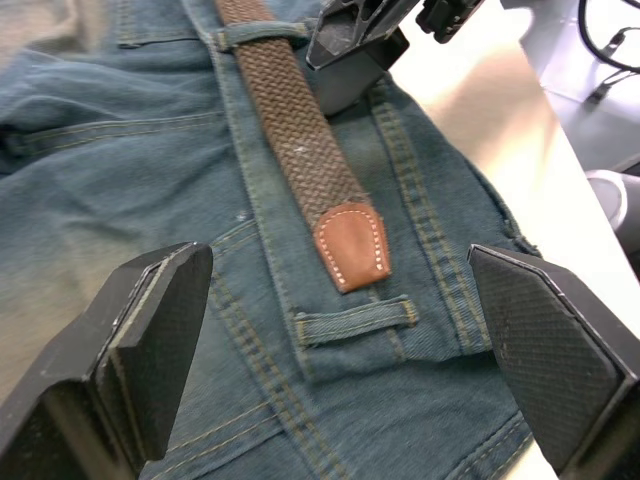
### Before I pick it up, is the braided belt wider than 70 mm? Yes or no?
no

